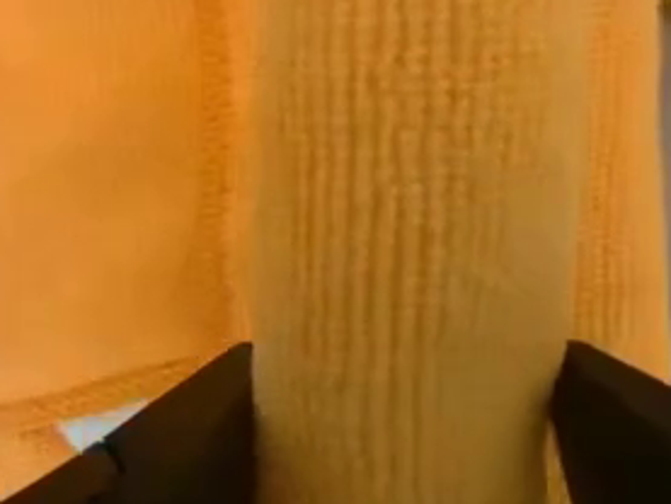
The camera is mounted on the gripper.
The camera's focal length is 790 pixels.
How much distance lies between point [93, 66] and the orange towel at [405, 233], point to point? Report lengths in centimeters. Somewhere around 7.0 centimeters.
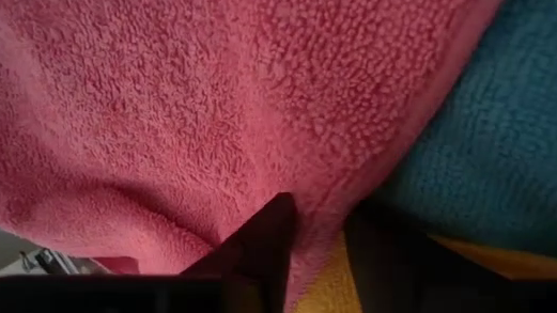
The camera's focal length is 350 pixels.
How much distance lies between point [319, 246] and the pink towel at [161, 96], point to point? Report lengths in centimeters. Somewhere around 7.9 centimeters.
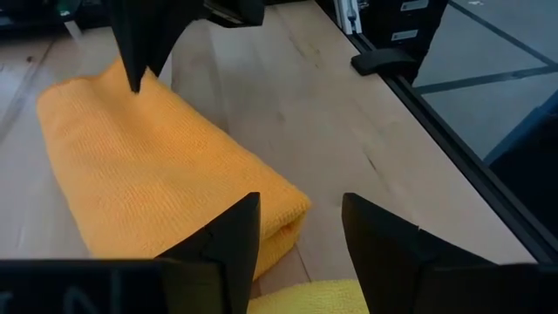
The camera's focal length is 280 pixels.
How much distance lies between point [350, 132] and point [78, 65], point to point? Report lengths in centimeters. Somewhere around 28.8 centimeters.
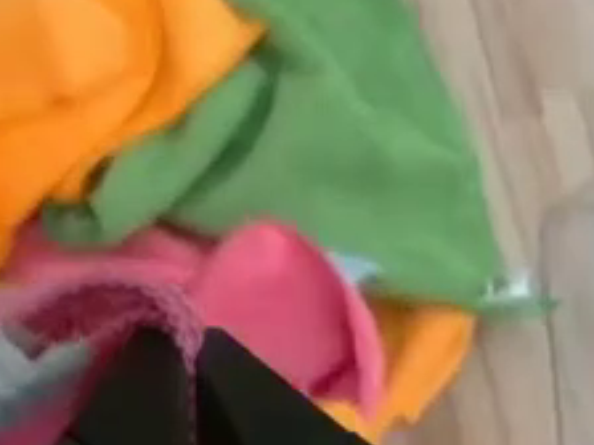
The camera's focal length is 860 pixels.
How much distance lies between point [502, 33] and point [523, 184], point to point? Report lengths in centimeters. Somewhere around 9.4 centimeters.
